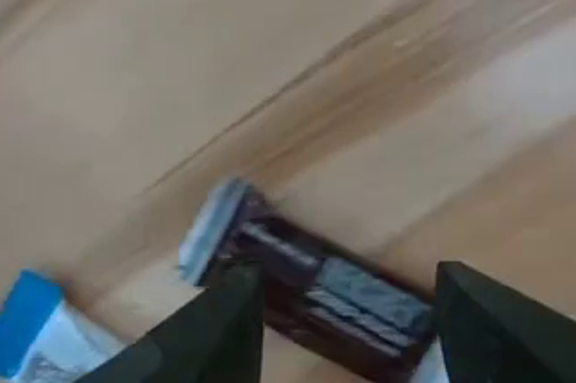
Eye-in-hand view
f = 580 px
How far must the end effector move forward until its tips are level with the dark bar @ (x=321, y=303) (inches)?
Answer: 1.0
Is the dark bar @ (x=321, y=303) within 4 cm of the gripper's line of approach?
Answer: yes
